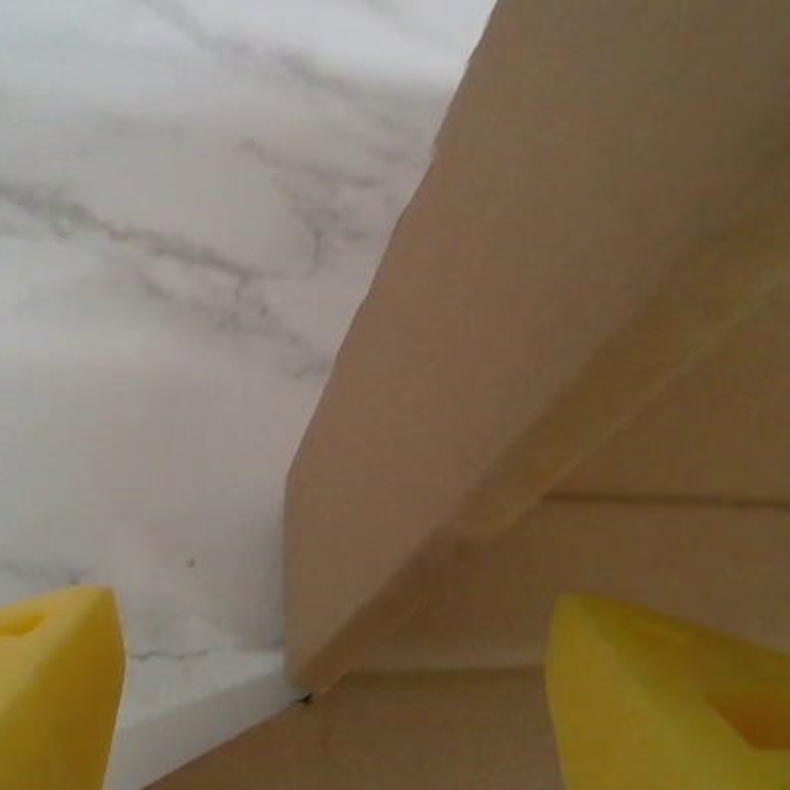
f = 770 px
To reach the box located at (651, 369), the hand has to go right.
